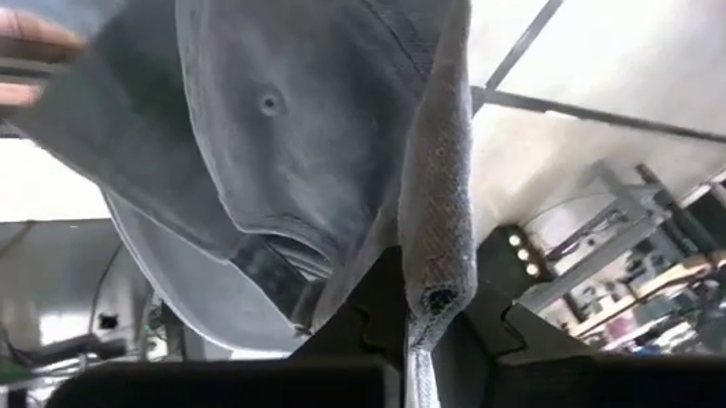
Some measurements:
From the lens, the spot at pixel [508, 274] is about 293.3cm away.
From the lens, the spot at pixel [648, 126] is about 245.8cm away.
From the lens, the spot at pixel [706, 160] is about 318.9cm away.
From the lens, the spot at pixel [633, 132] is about 244.7cm away.
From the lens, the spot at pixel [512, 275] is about 290.4cm away.
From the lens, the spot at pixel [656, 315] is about 260.7cm away.
